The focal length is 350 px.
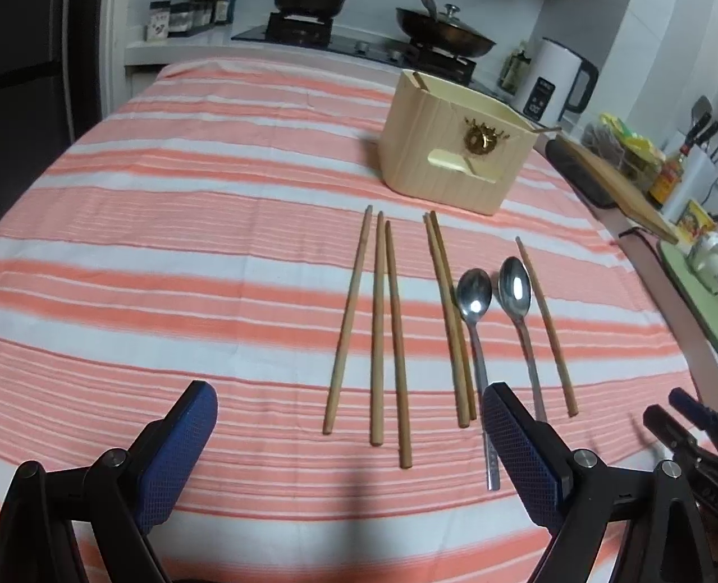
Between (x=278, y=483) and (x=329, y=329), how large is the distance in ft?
0.361

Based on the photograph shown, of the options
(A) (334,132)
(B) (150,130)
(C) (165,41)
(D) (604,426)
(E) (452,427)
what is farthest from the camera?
(C) (165,41)

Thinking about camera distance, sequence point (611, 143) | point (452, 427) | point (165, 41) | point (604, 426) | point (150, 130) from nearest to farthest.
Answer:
1. point (452, 427)
2. point (604, 426)
3. point (150, 130)
4. point (165, 41)
5. point (611, 143)

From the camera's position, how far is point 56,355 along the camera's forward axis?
0.158 m

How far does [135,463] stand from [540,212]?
547mm

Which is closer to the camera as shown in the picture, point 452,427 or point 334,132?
point 452,427

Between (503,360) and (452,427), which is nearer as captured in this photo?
(452,427)

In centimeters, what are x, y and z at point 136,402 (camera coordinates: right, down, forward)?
(-12.7, 6.4, 16.2)

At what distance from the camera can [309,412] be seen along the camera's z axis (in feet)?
0.629

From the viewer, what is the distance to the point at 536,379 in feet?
0.820

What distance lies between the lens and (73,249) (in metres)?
0.214

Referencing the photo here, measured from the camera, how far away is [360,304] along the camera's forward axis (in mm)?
259

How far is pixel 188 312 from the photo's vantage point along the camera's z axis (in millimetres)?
213

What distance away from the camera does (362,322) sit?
248mm

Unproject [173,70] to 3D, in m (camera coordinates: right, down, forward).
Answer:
(-0.382, -0.460, 0.537)

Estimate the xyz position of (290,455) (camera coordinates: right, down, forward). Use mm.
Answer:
(-37, 89, 171)

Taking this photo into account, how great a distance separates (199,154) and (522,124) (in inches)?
15.51

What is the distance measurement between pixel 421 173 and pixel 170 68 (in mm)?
598

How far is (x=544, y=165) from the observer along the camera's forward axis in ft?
2.126

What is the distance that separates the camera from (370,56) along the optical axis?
724mm

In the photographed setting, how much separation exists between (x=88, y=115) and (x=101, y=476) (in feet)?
2.975

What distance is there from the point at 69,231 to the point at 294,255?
21.1 centimetres
